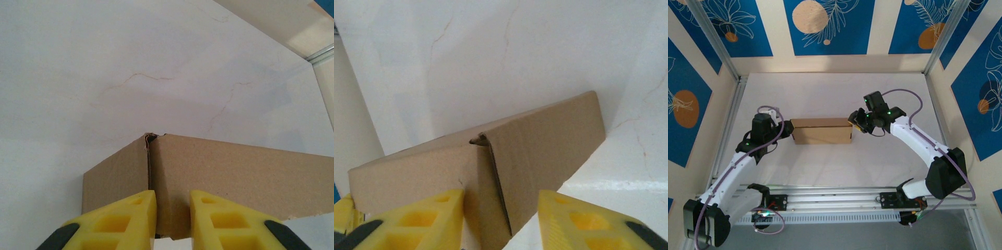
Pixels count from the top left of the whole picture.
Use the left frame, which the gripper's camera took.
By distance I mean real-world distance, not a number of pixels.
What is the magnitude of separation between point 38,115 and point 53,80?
0.161 feet

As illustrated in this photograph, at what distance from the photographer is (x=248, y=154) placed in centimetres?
14.0

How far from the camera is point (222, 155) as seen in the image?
0.125 m

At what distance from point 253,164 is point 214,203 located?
7.3 centimetres

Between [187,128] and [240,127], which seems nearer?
[187,128]

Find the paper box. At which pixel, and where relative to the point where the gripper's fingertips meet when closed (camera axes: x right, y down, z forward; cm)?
(235,177), offset (3.9, -0.3, 2.9)

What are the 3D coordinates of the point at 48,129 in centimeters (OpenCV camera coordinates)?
(-13.1, 0.5, 22.4)

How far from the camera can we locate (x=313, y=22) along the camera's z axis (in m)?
0.619

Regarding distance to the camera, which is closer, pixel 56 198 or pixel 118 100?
pixel 56 198

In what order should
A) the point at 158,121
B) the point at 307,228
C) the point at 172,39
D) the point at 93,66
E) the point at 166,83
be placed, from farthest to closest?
the point at 307,228 > the point at 172,39 > the point at 166,83 > the point at 158,121 > the point at 93,66

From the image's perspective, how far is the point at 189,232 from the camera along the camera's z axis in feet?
0.289

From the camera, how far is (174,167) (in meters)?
0.103

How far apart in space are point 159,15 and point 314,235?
21.55 inches

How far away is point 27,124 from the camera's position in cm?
21.5

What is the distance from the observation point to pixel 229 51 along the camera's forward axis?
47.5 cm

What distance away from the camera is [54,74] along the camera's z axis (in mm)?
246

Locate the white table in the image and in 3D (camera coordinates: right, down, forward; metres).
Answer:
[104,52], at (-0.090, -0.104, 0.294)

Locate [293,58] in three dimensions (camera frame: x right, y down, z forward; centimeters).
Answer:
(41.9, -22.1, 67.7)

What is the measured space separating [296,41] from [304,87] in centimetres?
16.8
